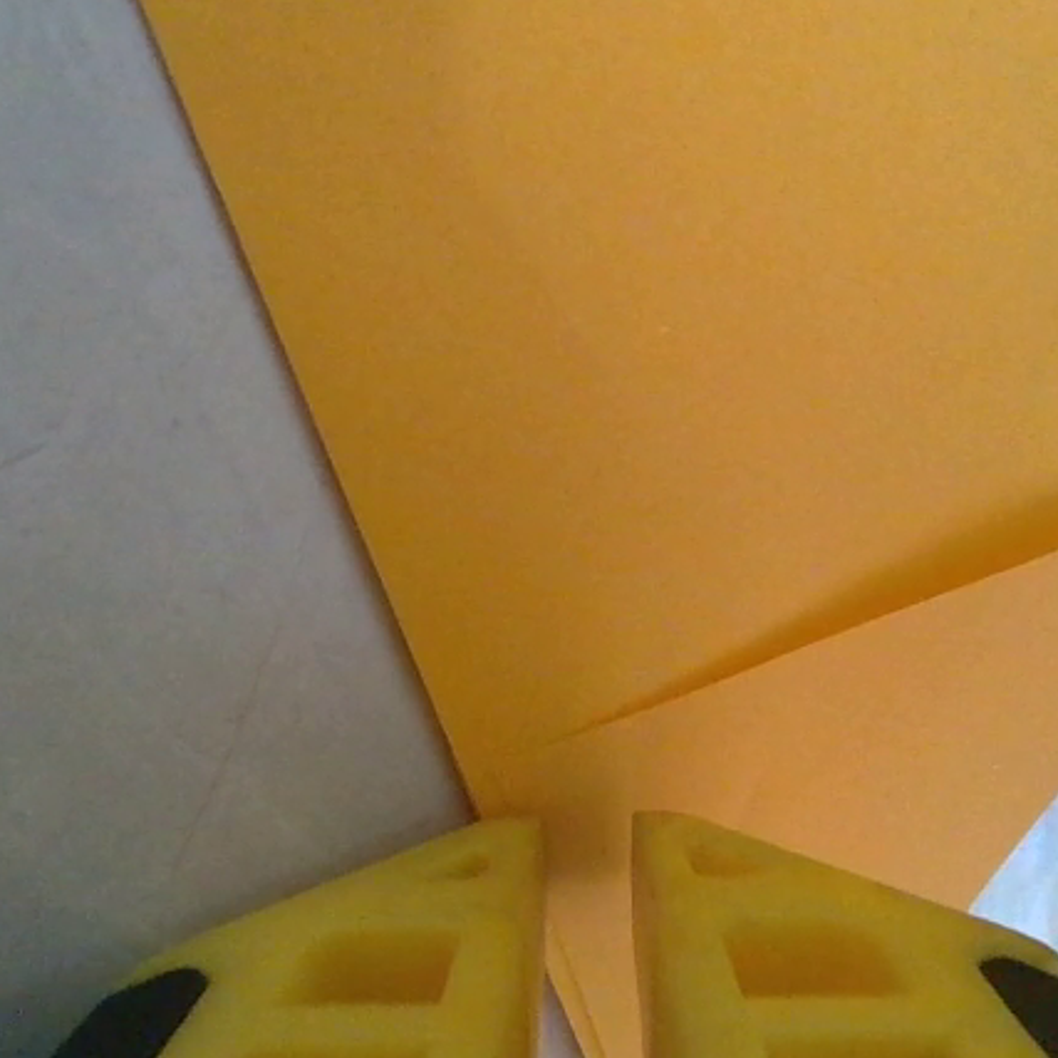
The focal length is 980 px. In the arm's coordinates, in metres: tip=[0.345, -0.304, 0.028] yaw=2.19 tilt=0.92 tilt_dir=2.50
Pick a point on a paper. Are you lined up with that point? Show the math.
Paper: pixel (791, 320)
Where the gripper would land if it went straight down: (556, 851)
Gap right in the image ≈ 0.023 m
Gap up in the image ≈ 0.051 m
Image right, in the arm's axes = (cos(yaw), sin(yaw)) = (cos(2.19), sin(2.19)) = (-0.580, 0.814)
Image up, in the arm's axes = (-sin(yaw), cos(yaw)) = (-0.814, -0.580)
Move = gap right · image right + gap up · image up = 0.023 · (-0.580, 0.814) + 0.051 · (-0.814, -0.580) = (-0.055, -0.011) m
Target = tip + move = (0.345, -0.304) + (-0.055, -0.011) = (0.290, -0.315) m
Distance to move = √((-0.055)² + (-0.011)²) = 0.056 m
Lined up (within 0.02 m)? 0.056 ≥ 0.02, so no
